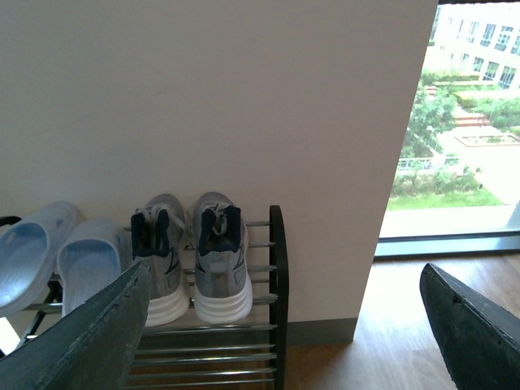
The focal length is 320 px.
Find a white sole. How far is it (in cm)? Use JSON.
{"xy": [168, 308], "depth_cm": 45.2}
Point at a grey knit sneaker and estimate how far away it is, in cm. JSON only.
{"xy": [223, 282], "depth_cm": 43.8}
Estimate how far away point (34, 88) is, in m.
0.50
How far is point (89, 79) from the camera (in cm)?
49.6
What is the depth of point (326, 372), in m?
0.89
